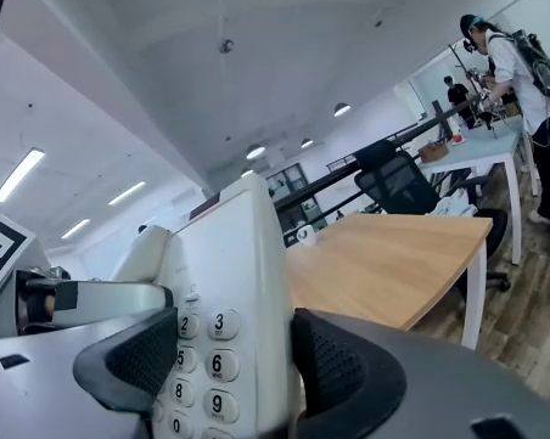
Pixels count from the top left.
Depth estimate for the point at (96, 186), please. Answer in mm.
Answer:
around 3070 mm
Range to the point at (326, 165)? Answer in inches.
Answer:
around 257.0 in
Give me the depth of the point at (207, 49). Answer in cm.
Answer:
around 194.6 cm
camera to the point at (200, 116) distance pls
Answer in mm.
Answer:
around 3213 mm
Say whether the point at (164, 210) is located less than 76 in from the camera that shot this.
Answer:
no
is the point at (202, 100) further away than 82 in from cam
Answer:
yes
